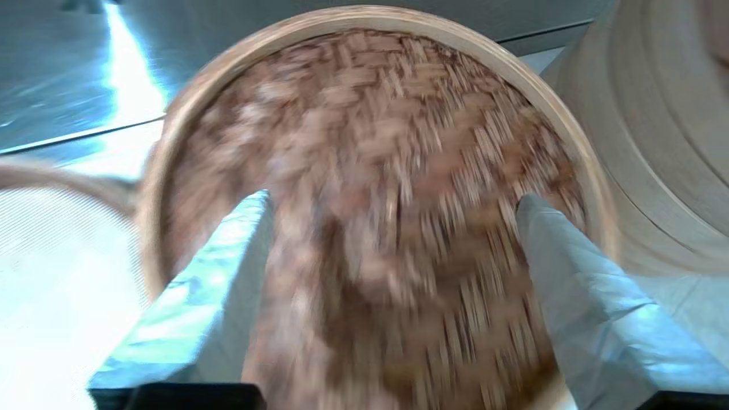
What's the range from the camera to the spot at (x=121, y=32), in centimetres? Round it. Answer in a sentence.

Looking through the camera, the spot at (x=121, y=32) is about 38 cm away.

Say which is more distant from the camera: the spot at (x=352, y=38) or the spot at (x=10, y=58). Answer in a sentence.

Measured from the camera, the farther of the spot at (x=352, y=38) and the spot at (x=10, y=58) is the spot at (x=10, y=58).

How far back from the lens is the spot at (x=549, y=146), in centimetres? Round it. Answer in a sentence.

The spot at (x=549, y=146) sits 24 cm from the camera.

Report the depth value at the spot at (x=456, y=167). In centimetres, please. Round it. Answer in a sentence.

Along the camera's viewing axis, the spot at (x=456, y=167) is 23 cm out.

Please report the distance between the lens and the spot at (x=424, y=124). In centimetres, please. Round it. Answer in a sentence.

The distance between the lens and the spot at (x=424, y=124) is 24 cm.

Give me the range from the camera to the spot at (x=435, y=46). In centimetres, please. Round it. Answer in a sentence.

The spot at (x=435, y=46) sits 26 cm from the camera.

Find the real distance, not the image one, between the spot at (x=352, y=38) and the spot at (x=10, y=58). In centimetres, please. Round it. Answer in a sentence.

From the spot at (x=352, y=38) to the spot at (x=10, y=58) it is 36 cm.

